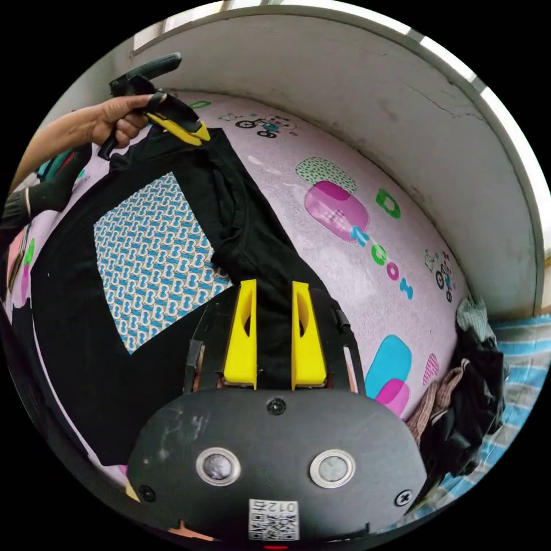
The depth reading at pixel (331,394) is 4.6 centimetres.
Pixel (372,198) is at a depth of 32.7 centimetres.
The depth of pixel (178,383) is 17.7 centimetres.
